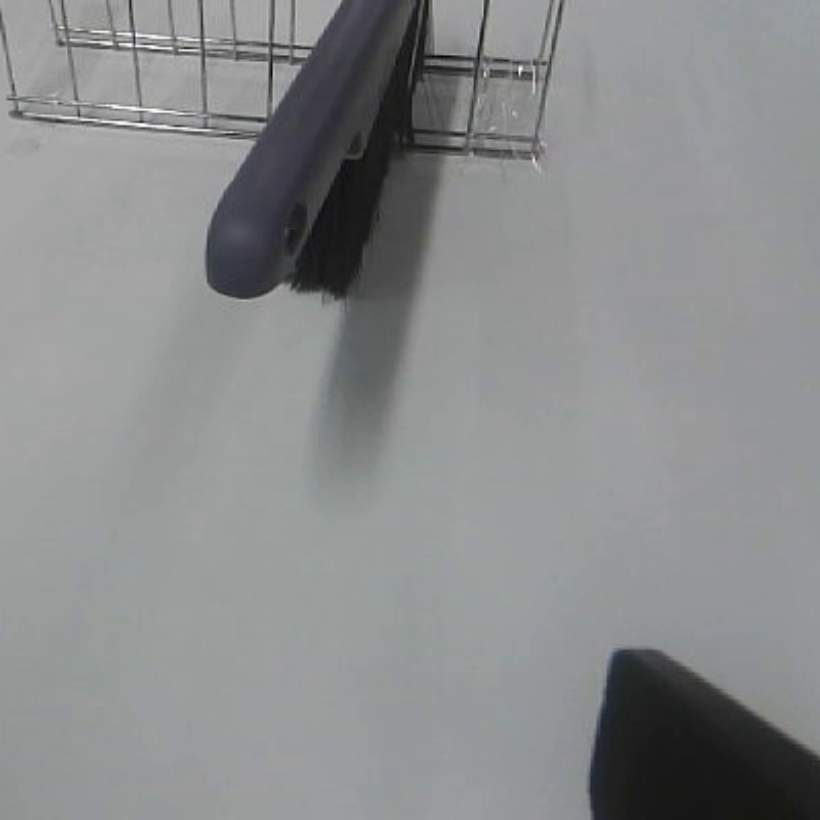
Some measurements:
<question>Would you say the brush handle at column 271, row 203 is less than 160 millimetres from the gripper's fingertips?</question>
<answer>No</answer>
